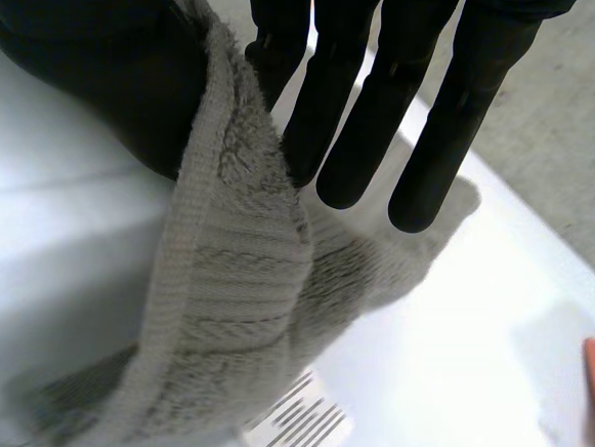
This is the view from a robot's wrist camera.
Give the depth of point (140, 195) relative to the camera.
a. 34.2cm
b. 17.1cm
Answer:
b. 17.1cm
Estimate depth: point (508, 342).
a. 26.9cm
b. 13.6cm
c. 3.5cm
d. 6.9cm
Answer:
a. 26.9cm
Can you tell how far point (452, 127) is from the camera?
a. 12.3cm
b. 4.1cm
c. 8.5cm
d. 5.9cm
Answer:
a. 12.3cm
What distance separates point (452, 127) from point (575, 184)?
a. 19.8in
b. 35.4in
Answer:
a. 19.8in
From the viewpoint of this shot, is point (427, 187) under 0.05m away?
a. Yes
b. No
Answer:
b. No
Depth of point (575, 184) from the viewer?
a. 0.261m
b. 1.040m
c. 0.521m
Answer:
c. 0.521m
